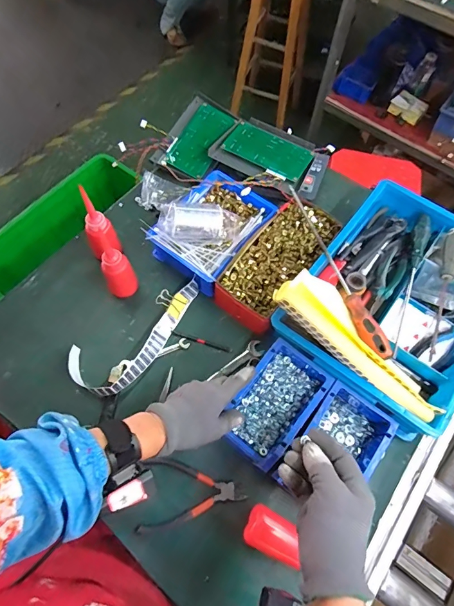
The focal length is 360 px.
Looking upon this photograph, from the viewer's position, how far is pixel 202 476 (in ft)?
1.717

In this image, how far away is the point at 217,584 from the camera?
0.477 metres

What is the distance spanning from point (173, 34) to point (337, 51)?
1.246 meters

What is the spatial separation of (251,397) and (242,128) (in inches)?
21.46

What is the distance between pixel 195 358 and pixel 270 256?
0.730ft

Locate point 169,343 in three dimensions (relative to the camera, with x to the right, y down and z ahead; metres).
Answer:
(-0.096, 0.068, 0.609)

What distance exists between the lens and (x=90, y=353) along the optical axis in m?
0.599

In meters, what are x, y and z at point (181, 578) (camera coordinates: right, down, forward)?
(-0.060, 0.363, 0.480)

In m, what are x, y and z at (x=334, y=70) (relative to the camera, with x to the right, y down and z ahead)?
(0.421, -0.915, 1.432)

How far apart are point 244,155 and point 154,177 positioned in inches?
7.28

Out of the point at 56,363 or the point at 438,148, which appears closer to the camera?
the point at 56,363

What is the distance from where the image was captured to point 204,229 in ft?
1.963

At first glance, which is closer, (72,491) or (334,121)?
(72,491)

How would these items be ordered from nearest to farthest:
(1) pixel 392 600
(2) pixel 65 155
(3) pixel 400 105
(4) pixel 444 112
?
(1) pixel 392 600, (4) pixel 444 112, (3) pixel 400 105, (2) pixel 65 155

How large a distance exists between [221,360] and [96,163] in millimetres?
970

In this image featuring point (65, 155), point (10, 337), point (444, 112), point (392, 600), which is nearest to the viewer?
point (392, 600)

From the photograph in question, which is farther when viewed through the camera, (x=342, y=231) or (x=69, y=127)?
(x=69, y=127)

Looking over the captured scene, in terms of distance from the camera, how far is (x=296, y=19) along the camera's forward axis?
1.452 m

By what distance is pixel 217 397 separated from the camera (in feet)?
1.534

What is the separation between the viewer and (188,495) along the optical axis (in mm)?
513

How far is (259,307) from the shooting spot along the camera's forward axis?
0.610m

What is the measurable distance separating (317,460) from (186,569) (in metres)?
0.263

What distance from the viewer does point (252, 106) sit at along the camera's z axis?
2012mm
